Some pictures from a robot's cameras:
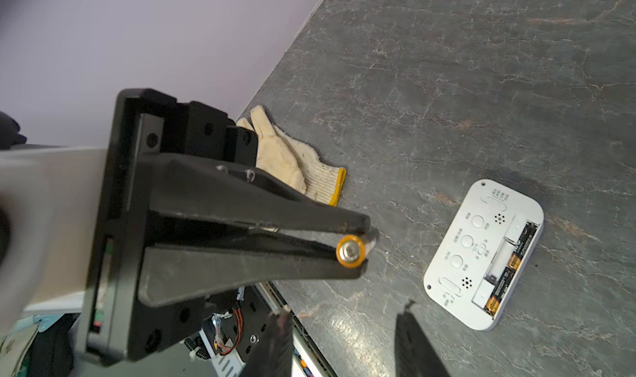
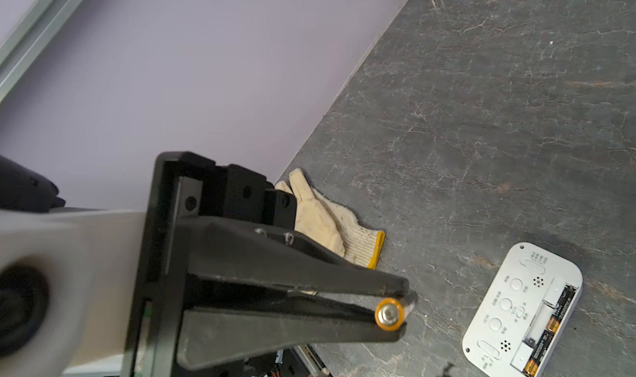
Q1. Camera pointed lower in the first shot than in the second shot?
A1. Yes

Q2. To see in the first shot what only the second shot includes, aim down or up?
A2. Up

